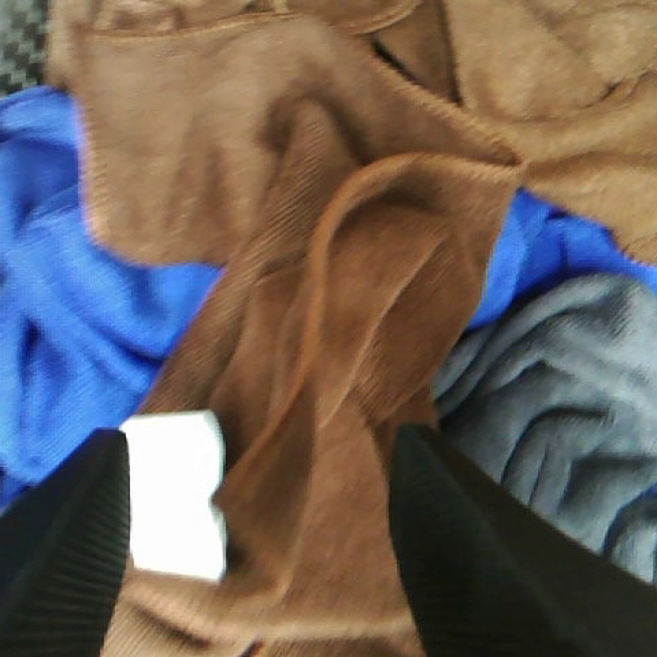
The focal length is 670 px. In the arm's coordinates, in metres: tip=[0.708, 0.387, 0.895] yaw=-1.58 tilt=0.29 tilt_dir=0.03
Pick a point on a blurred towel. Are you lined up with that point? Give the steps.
Blurred towel: at (329, 385)
Going straight down, the gripper lands at: (255, 422)
Error right in the picture ~ 0.019 m
Error up in the picture ~ 0.006 m
Picture right, in the arm's axes = (cos(yaw), sin(yaw)) = (cos(-1.58), sin(-1.58)) = (-0.009, -1.000)
Picture up, in the arm's axes = (-sin(yaw), cos(yaw)) = (1.000, -0.009)
Move = error right * picture right + error up * picture up = 0.019 * (-0.009, -1.000) + 0.006 * (1.000, -0.009) = (0.006, -0.019) m
Goal = tip + move = (0.708, 0.387) + (0.006, -0.019) = (0.714, 0.368) m
Length of the move = sqrt(0.006**2 + (-0.019)**2) = 0.01992 m
Lined up (within 0.02 m)? 0.01992 < 0.02, so yes
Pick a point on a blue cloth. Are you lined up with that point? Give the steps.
Blue cloth: at (43, 356)
Going straight down, the gripper lands at: (255, 422)
Error right in the picture ~ -0.067 m
Error up in the picture ~ 0.005 m
Picture right, in the arm's axes = (cos(yaw), sin(yaw)) = (cos(-1.58), sin(-1.58)) = (-0.009, -1.000)
Picture up, in the arm's axes = (-sin(yaw), cos(yaw)) = (1.000, -0.009)
Move = error right * picture right + error up * picture up = -0.067 * (-0.009, -1.000) + 0.005 * (1.000, -0.009) = (0.006, 0.067) m
Goal = tip + move = (0.708, 0.387) + (0.006, 0.067) = (0.714, 0.454) m
Length of the move = sqrt(0.006**2 + 0.067**2) = 0.067 m
Lined up (within 0.02 m)? 0.067 >= 0.02, so no
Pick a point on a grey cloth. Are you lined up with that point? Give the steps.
Grey cloth: at (568, 385)
Going straight down, the gripper lands at: (255, 422)
Error right in the picture ~ 0.101 m
Error up in the picture ~ -0.001 m
Picture right, in the arm's axes = (cos(yaw), sin(yaw)) = (cos(-1.58), sin(-1.58)) = (-0.009, -1.000)
Picture up, in the arm's axes = (-sin(yaw), cos(yaw)) = (1.000, -0.009)
Move = error right * picture right + error up * picture up = 0.101 * (-0.009, -1.000) + (-0.001) * (1.000, -0.009) = (-0.002, -0.101) m
Goal = tip + move = (0.708, 0.387) + (-0.002, -0.101) = (0.706, 0.286) m
Length of the move = sqrt((-0.002)**2 + (-0.101)**2) = 0.101 m
Lined up (within 0.02 m)? 0.101 >= 0.02, so no
